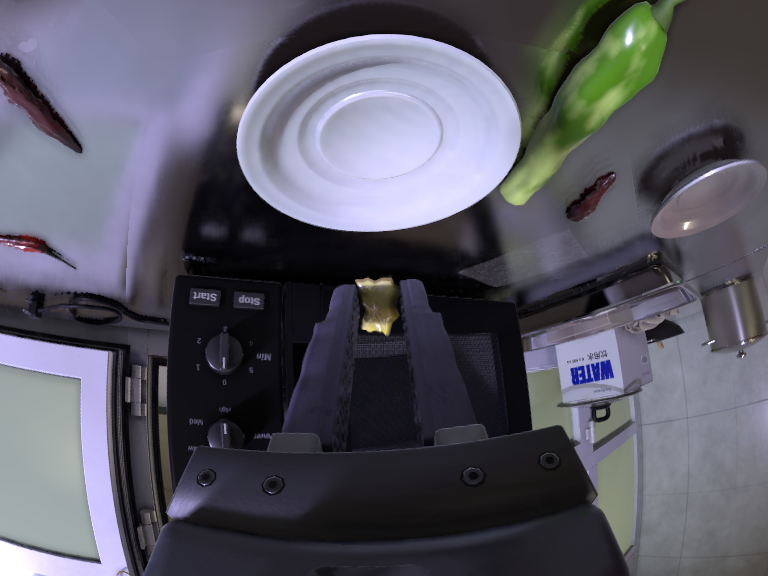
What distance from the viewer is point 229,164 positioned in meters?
0.170

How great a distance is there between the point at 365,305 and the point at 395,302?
0.050 ft

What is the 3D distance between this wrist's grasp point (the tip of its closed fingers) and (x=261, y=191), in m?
0.087

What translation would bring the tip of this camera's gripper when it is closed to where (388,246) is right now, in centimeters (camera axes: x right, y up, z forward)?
(0.6, 4.2, 12.8)

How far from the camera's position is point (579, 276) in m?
0.424

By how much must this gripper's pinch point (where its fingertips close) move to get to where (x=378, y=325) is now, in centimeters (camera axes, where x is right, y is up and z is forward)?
(0.0, -1.4, -0.1)

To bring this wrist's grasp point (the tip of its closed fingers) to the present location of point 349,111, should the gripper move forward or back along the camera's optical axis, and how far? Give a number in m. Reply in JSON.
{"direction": "back", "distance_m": 0.028}

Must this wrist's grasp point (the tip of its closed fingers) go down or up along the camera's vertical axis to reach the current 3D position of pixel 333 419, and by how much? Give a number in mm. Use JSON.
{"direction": "down", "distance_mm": 30}

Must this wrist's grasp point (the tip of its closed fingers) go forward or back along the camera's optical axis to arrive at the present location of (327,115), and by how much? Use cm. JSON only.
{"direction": "back", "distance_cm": 2.8}

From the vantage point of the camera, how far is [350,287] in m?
0.161

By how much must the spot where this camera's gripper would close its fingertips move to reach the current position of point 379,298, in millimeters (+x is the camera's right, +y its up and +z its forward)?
(0, -1, -4)

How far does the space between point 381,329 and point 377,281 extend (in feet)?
0.081

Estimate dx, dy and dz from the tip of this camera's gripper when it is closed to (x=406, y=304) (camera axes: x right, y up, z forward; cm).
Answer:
(1.2, -0.2, -2.9)

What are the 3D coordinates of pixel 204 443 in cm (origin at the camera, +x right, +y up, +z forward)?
(-15.9, -13.8, 23.9)

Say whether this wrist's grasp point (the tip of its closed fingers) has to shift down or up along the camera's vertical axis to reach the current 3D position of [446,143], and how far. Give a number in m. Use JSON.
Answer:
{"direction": "up", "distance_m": 0.084}

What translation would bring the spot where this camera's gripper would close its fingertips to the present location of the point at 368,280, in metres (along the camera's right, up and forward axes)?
(-0.005, 0.008, -0.006)

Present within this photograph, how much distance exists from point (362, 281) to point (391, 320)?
25 millimetres

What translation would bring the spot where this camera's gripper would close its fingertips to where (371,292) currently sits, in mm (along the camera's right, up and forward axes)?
(-4, 2, -4)

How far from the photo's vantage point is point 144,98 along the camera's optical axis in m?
0.110

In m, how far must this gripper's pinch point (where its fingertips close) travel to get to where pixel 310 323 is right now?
0.174
